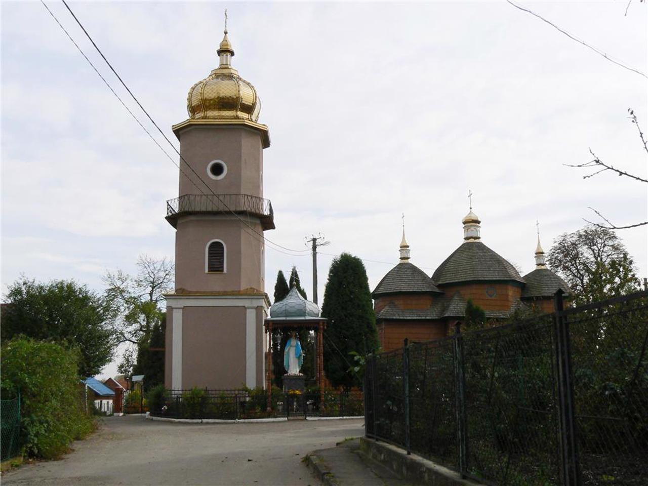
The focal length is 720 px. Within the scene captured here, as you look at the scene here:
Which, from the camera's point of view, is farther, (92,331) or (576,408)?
(92,331)

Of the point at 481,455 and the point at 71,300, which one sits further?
the point at 71,300

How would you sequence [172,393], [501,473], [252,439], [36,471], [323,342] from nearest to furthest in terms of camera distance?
[501,473] < [36,471] < [252,439] < [172,393] < [323,342]

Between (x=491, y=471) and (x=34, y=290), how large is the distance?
80.5 ft

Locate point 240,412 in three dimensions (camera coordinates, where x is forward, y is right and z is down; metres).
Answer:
(24.44, -2.84, 5.75)

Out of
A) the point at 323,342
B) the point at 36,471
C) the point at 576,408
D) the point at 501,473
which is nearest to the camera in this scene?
the point at 576,408

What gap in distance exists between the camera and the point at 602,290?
11.4 meters

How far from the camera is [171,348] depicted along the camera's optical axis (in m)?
27.7

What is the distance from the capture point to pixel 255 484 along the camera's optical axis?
9.88m

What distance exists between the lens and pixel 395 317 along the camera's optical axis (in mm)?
38750

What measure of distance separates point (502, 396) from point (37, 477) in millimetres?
7570

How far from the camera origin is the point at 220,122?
2928cm

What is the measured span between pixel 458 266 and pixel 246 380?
16.4 meters

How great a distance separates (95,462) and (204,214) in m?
16.8

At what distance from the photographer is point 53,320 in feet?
89.5

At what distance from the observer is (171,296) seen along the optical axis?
2788 cm

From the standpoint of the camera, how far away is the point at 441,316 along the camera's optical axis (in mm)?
38250

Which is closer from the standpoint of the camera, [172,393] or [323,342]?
[172,393]

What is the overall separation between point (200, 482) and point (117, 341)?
38.2 m

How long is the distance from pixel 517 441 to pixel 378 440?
568cm

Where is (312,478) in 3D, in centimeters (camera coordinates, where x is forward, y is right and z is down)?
(1041, -17, 341)

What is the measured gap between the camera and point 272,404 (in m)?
25.0

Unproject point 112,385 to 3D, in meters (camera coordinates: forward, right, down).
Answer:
(65.50, -19.23, 12.92)
